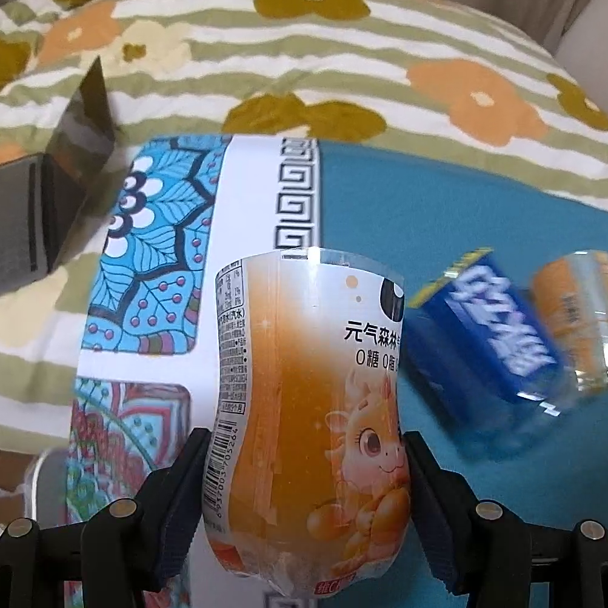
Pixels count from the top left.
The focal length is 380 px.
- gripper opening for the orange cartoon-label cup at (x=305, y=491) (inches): 1.7
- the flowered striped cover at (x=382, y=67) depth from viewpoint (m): 0.542
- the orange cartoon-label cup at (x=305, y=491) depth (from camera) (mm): 74
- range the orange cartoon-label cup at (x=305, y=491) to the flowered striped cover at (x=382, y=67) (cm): 72.3
